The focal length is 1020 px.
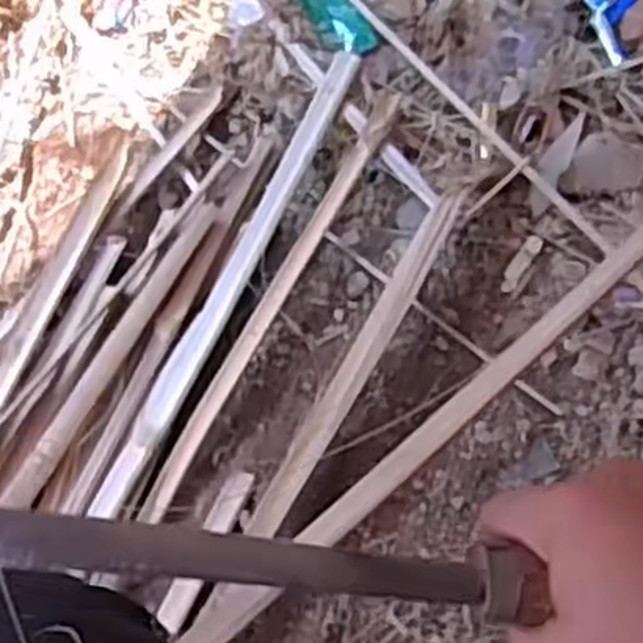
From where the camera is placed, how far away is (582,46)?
1049 mm

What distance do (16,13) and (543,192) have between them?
636 millimetres

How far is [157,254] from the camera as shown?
99.5 centimetres

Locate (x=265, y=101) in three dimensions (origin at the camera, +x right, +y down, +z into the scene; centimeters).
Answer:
(-5.8, -23.3, 109.5)

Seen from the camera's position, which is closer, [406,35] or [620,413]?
[620,413]

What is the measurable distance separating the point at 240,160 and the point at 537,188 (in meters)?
0.31

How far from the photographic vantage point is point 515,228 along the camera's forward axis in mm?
994

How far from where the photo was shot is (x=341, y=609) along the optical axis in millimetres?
819

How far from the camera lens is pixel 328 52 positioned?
108.8 cm

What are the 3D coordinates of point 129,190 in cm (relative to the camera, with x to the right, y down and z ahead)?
(-19.5, -13.3, 106.0)

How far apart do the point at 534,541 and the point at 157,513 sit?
1.753 feet

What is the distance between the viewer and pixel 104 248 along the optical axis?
3.345 ft

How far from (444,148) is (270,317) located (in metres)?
0.26

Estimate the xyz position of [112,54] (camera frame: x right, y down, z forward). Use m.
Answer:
(-0.232, -0.298, 1.164)

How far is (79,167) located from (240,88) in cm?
19.2

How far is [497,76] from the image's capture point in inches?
41.17

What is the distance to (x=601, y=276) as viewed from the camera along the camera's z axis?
44.2cm

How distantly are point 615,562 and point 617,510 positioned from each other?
1.8 centimetres

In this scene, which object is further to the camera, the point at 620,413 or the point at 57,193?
the point at 57,193

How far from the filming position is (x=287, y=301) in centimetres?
98.4
